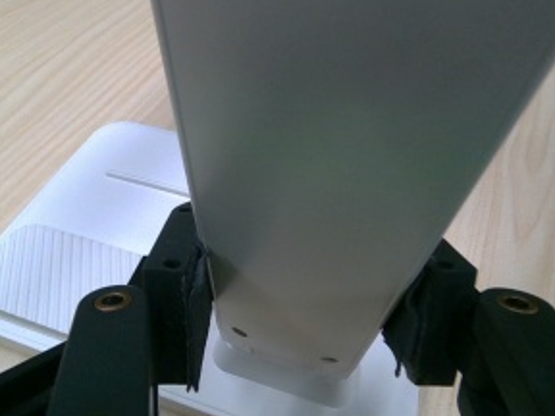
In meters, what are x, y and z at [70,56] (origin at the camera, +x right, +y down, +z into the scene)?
(-0.140, -0.102, 0.276)

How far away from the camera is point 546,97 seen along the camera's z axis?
0.869ft

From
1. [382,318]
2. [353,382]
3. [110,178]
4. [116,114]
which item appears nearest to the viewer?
[382,318]

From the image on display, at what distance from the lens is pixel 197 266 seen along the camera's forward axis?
0.275 feet

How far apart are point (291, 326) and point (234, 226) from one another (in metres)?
0.035

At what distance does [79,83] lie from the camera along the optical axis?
259 mm

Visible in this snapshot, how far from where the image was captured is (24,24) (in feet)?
0.990

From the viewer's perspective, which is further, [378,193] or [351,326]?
[351,326]

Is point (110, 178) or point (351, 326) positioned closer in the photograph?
point (351, 326)

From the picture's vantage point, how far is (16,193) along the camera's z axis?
0.203 meters

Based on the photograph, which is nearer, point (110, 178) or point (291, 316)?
point (291, 316)

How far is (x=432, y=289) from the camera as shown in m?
0.078

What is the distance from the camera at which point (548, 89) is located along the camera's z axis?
0.270 metres

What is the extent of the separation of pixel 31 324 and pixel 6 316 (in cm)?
1.1

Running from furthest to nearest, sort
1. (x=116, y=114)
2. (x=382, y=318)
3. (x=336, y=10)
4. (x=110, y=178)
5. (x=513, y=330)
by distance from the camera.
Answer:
(x=116, y=114)
(x=110, y=178)
(x=382, y=318)
(x=513, y=330)
(x=336, y=10)

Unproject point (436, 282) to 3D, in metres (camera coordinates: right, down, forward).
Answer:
(0.029, 0.014, 0.078)

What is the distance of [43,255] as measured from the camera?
16.3 cm

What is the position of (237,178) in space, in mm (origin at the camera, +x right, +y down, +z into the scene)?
(-6, -5, 67)

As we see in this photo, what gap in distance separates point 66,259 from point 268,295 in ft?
0.362

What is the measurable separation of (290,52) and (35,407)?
2.46 inches

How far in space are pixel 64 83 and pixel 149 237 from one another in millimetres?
150

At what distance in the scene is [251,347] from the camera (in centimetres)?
12.4

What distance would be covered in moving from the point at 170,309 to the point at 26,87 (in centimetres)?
24.6
